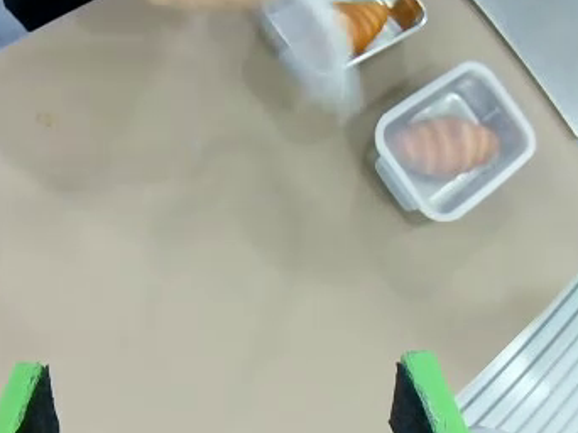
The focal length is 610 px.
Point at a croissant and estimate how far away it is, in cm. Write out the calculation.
Location: (440, 147)
Edges: (446, 117), (446, 176)
Size in pixels = 176 - 117 = 59 px
Actual size: about 6.8 cm
Depth = focal length * actual size / size in pixels = 610 * 6.8 / 59 = 70.3 cm
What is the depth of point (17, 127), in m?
0.62
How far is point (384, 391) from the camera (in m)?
0.61
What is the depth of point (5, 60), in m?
0.64
